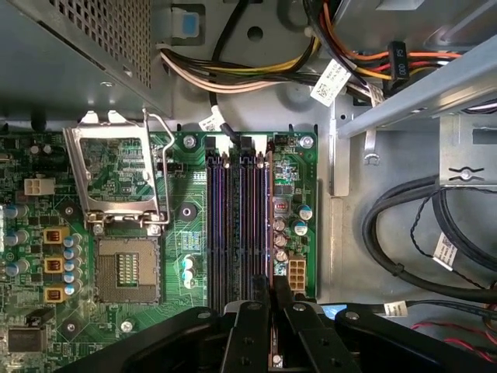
the open processor socket grasp width = 4.1 centimetres
the green motherboard at column 117, row 179 to the open processor socket at column 128, row 268 dist = 5.7 centimetres
depth reading for the open processor socket = 19.2 centimetres
